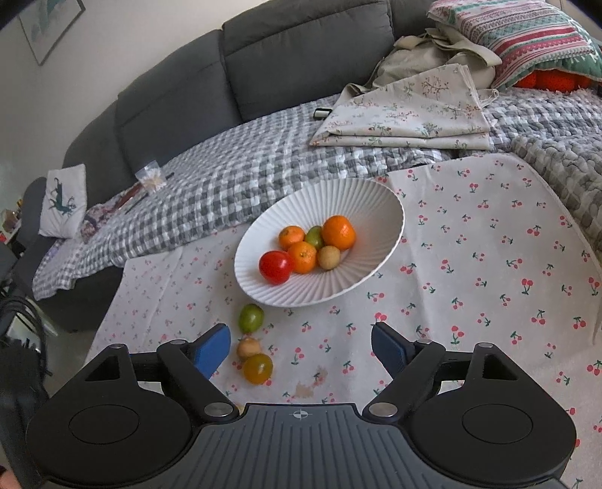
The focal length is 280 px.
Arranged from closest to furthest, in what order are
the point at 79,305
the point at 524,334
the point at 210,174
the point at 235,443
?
the point at 235,443 < the point at 524,334 < the point at 210,174 < the point at 79,305

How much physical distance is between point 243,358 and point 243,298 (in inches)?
3.69

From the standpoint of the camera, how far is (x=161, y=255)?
21.46 inches

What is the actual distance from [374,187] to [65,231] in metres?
1.459

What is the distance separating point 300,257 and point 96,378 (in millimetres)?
267

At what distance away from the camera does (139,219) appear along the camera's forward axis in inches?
22.67

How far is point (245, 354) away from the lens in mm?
276

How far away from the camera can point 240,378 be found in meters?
0.277

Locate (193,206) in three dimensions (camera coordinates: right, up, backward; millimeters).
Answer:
(-211, 105, -514)

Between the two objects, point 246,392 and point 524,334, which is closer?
point 524,334

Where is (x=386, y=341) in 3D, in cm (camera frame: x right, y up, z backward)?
(3.5, -3.3, -10.9)

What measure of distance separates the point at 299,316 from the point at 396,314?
104 mm

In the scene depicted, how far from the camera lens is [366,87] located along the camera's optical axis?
25.27 inches

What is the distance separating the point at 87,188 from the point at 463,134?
148.7cm

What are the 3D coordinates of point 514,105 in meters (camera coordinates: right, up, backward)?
(0.382, 0.279, -0.337)

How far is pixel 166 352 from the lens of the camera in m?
0.082

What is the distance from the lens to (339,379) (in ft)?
0.772

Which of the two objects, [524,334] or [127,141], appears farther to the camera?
[127,141]

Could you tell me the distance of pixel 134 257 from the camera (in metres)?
0.574

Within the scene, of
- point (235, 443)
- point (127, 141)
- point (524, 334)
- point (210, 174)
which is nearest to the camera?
point (235, 443)

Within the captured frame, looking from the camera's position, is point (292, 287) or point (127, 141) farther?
point (127, 141)

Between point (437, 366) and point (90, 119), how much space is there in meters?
1.753

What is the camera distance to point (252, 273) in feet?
1.100
